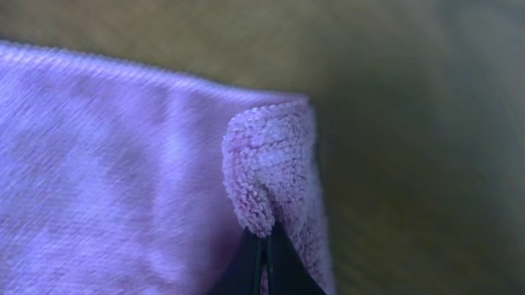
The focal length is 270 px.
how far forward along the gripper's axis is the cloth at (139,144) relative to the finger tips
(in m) 0.024
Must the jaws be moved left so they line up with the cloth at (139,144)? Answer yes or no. yes
